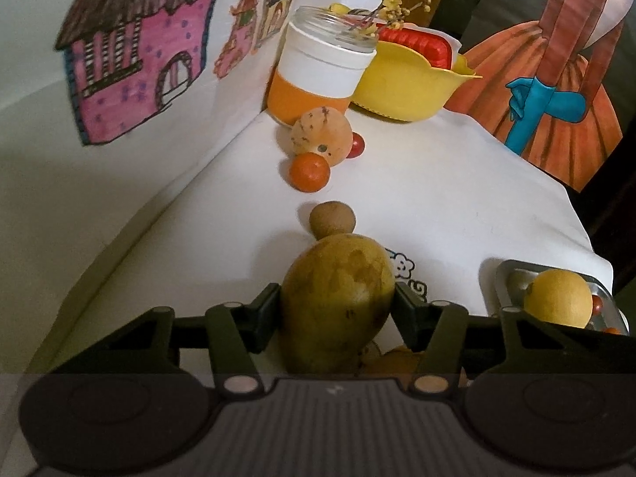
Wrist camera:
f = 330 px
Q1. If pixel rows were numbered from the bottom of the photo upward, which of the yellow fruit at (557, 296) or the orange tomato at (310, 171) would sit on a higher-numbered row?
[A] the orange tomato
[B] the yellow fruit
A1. [A]

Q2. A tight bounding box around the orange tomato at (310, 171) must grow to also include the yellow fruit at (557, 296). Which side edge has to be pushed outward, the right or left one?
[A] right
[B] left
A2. [A]

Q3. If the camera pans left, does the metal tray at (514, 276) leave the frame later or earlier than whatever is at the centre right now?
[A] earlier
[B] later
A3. [A]

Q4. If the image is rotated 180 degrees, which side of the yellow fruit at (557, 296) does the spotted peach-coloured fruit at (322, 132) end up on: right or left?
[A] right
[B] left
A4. [A]

